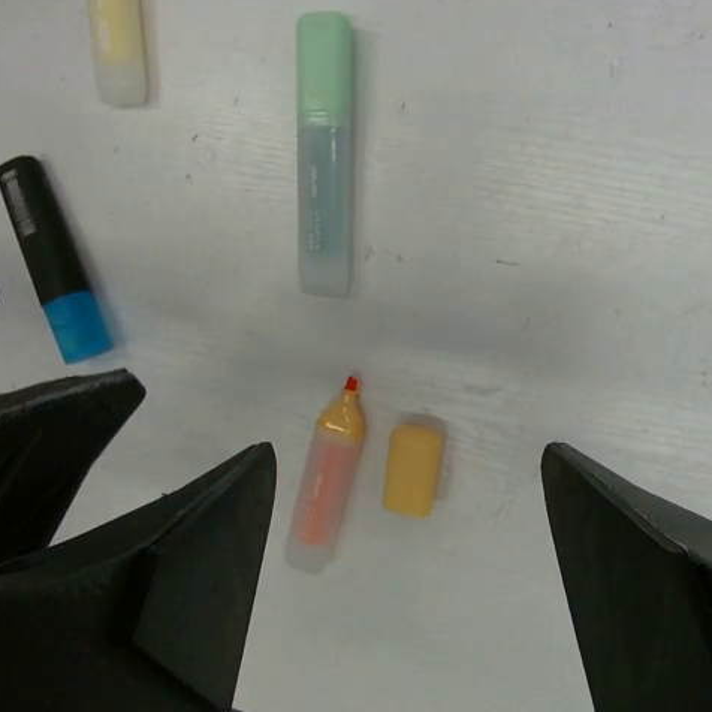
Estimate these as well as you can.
**Question:** Which side of the image would the mint pen at (x=326, y=47) move toward on its way to the blocky bright blue cap at (x=77, y=322), the left or the right?
**Answer:** Left

**Question:** For reaching the mint pen at (x=326, y=47), does the blocky bright blue cap at (x=77, y=322) go up or down in the picture?
**Answer:** Up

